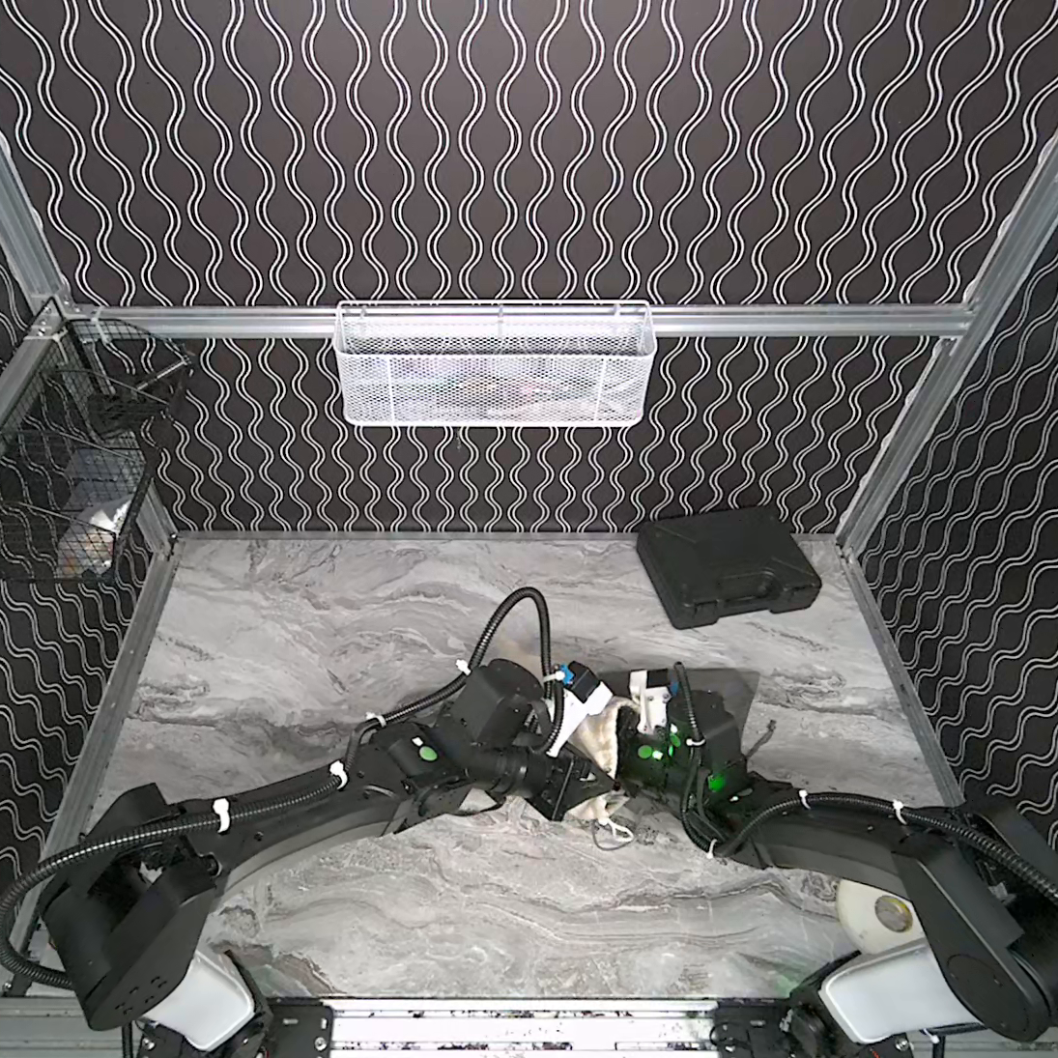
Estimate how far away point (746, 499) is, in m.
1.207
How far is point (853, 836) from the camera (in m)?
0.549
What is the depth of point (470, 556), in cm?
120.7
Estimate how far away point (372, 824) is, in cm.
56.2
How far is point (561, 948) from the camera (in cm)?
82.5
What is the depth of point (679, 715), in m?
0.714
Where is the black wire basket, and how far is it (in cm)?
(87, 390), 97.9 cm
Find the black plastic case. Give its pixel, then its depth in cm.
(701, 568), 110.7 cm
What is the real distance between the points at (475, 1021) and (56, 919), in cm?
49.0
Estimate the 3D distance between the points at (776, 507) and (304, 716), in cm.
85.0
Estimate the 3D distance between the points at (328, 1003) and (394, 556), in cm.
67.0
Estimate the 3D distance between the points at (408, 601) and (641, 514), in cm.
43.4
